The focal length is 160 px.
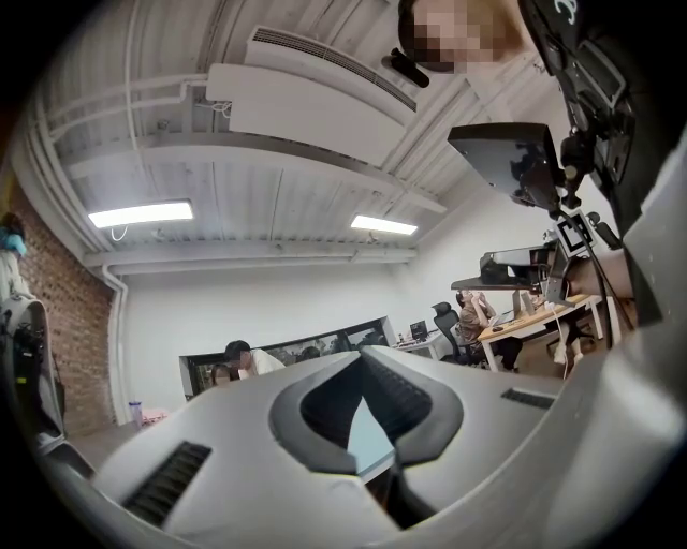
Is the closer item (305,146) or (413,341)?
(305,146)

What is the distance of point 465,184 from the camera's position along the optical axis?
2.128 meters

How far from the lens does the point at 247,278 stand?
2.162 meters

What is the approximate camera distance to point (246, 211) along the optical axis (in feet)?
5.654

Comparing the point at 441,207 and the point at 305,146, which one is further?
the point at 441,207

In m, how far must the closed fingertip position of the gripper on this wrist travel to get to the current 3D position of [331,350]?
2.647

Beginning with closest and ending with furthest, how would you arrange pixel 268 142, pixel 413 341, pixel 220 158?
1. pixel 220 158
2. pixel 268 142
3. pixel 413 341

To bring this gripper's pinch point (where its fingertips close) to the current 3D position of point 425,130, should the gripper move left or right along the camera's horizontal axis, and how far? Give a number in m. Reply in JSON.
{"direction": "right", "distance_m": 0.837}

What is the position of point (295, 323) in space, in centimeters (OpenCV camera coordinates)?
(-76.2, 76.3, 223.7)

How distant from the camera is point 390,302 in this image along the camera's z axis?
10.412ft

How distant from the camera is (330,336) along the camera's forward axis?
251.9 centimetres

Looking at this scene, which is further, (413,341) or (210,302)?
(413,341)

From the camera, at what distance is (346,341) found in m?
2.619

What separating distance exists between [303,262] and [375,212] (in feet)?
4.460

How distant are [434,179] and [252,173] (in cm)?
239.5

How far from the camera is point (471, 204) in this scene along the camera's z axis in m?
2.203

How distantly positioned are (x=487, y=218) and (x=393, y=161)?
5.818ft

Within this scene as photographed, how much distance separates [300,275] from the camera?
2588 millimetres

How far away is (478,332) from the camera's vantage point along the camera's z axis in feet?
4.501

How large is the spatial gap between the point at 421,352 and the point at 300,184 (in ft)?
10.885

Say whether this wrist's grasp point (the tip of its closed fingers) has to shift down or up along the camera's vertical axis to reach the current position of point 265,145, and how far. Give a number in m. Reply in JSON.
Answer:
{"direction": "up", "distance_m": 1.075}

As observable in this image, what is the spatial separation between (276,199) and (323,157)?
2.586ft

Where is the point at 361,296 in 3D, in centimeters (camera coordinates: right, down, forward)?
(24.3, 46.9, 295.7)

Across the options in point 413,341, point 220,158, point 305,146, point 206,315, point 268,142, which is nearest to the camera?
point 220,158

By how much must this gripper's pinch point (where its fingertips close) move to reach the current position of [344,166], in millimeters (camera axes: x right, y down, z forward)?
(-46, -1045, 1267)

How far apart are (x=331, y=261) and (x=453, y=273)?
6.915ft

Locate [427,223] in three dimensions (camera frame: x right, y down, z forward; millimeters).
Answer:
(1488, -892, 2785)
